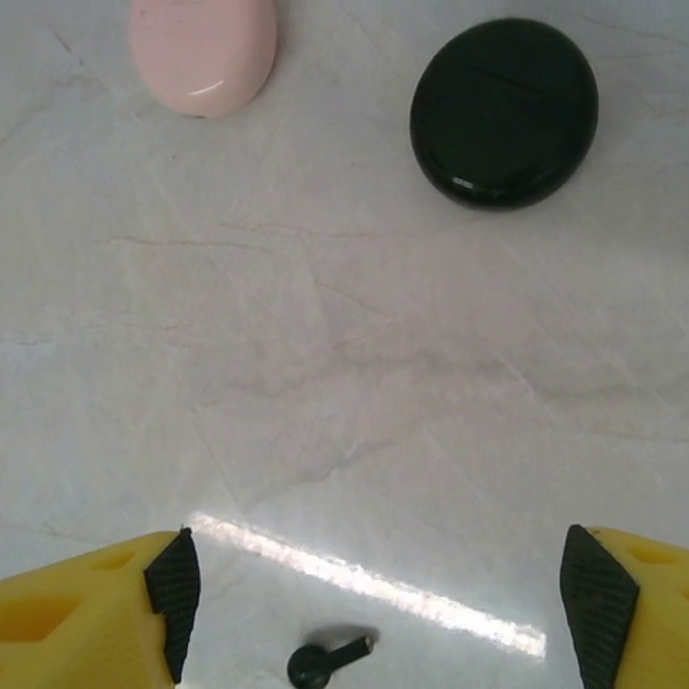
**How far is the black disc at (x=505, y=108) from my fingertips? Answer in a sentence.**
The black disc at (x=505, y=108) lies roughly 11.4 cm from the fingertips.

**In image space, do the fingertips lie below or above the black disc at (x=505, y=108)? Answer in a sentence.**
The fingertips appear below the black disc at (x=505, y=108) in the frame.

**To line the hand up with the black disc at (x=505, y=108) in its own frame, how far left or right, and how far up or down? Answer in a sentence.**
Aligning the claw with the black disc at (x=505, y=108) in the gripper's own frame takes 3.3 cm right and 6.4 cm up.

